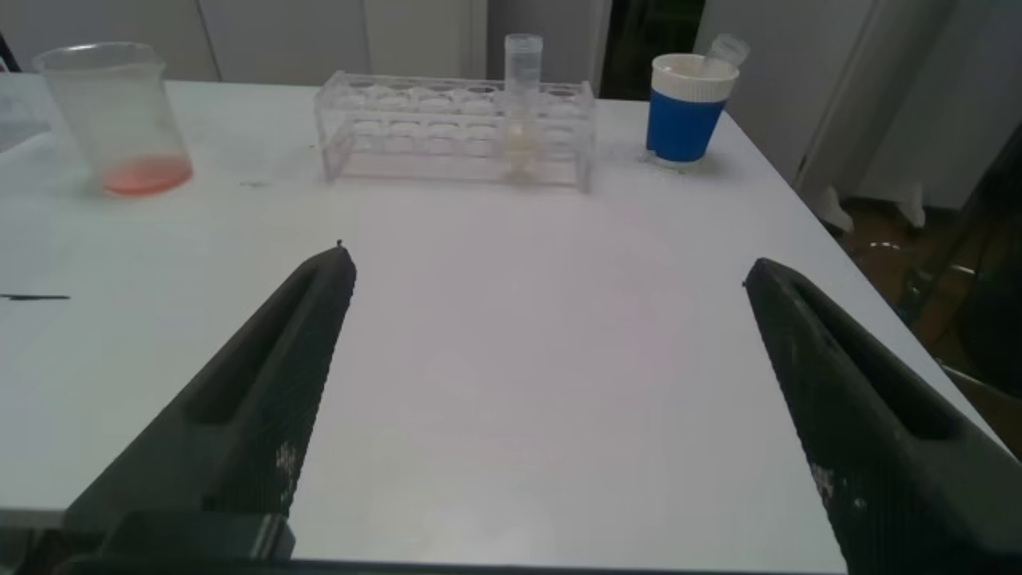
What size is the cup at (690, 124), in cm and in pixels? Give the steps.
Physical size ≈ 10.4 cm
Edges: (687, 163), (697, 55)
Size in the image = √((697 - 687)² + (163 - 55)²) = 108 px
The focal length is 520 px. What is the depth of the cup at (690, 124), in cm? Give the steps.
Distance from the camera = focal length · physical size / size in the image = 520 · 10.4 / 108 = 50.1 cm
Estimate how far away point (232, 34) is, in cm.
128.3
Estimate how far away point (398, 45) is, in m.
1.192
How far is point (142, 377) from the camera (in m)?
0.285
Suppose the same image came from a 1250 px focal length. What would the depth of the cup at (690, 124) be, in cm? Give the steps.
Distance from the camera = focal length · physical size / size in the image = 1250 · 10.4 / 108 = 120.4 cm
